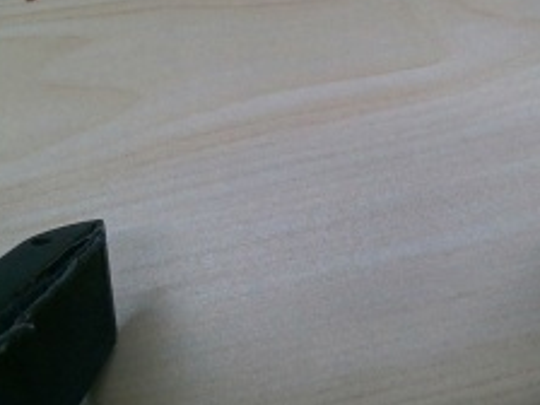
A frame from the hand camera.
Work out how far point (56, 73) is from the camera's viewpoint. Report lengths in millimeters. Roughly is fine. Tell me briefly. Looking through the camera, point (56, 73) is about 133 mm away.
Point (326, 295) — depth (millimeters)? Roughly is fine. Tell me briefly. The camera sees point (326, 295) at a depth of 101 mm.
Is the gap between the camera and point (47, 107) smaller than 60 mm? (Y/N) N
I want to know how far point (278, 203) is from the camera. Report lengths in millimeters. Roughly is fine. Tell me briefly. From the lens, point (278, 203) is about 111 mm away.
Which is at a greater distance from the camera, point (225, 107) or point (418, 374)? Tell me briefly. Of the pair point (225, 107) and point (418, 374), the one farther out is point (225, 107).
Estimate how far point (314, 247) lies from point (56, 73) in the physical scene. Report lengths in millimeters. Roughly is fine. Tell me briefly. Going straight from point (56, 73) to point (314, 247) covers 78 mm.
what is distance of point (314, 247) to the camera
Report lengths in millimeters. Roughly is fine. Tell me briefly. Point (314, 247) lies at roughly 106 mm from the camera.
